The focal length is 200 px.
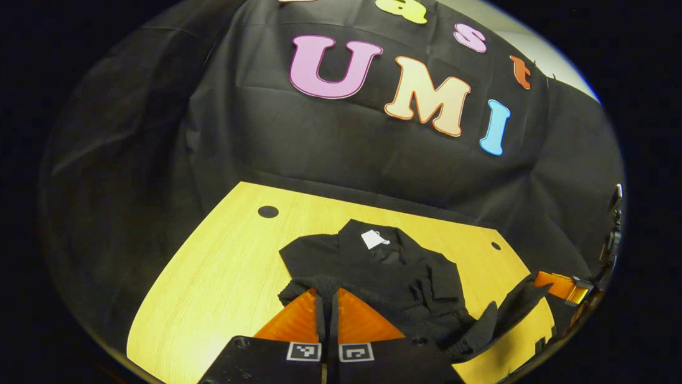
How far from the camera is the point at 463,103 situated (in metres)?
0.616

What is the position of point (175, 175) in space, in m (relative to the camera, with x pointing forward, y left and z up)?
(0.539, 0.609, 0.082)

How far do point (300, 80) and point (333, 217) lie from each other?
0.539 m

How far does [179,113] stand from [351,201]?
796mm

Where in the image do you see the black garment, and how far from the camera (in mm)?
(386,271), 331 mm

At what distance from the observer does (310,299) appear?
0.367ft

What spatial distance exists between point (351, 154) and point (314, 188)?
8.46 inches

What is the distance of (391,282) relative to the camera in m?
0.302

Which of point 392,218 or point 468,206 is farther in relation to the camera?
point 468,206

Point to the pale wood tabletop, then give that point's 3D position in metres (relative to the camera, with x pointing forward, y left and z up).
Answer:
[224, 271], at (0.265, 0.194, -0.148)

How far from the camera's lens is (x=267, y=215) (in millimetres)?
449

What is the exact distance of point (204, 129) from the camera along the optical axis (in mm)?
600

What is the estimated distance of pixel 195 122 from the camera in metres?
0.562

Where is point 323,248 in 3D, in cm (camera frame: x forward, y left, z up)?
(36.5, 3.4, -12.4)

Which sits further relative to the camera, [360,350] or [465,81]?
[465,81]

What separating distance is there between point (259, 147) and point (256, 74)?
1.087 ft

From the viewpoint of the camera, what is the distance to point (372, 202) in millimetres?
833

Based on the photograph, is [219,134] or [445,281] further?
[219,134]

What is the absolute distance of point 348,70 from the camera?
0.563 m
